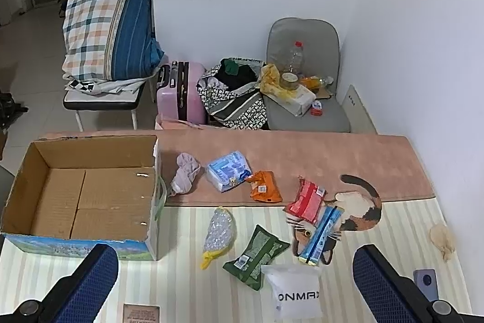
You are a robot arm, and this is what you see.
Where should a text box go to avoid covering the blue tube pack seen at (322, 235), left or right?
left
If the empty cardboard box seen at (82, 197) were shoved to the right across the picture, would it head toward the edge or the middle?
the middle
